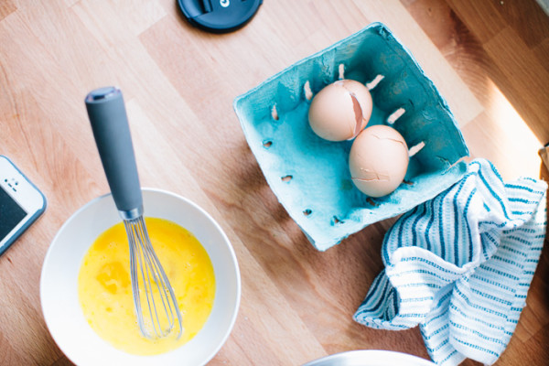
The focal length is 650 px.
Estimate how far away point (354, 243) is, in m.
0.549
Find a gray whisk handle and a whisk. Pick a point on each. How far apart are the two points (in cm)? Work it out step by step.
Gray whisk handle: pixel (115, 148), depth ≈ 40.4 cm
Whisk: pixel (131, 213), depth ≈ 43.5 cm
Difference in the image plane ≈ 4.2 cm
Depth difference = 43.5 − 40.4 = 3.1 cm
Distance = √(difference in the image plane² + depth difference²) = √(4.2² + 3.1²) = 5.2 cm
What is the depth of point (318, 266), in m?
0.544
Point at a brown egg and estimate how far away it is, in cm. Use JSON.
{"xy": [378, 160], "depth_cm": 50.4}
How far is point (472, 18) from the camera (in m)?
0.561
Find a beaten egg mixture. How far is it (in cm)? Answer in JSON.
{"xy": [118, 285], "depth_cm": 51.6}
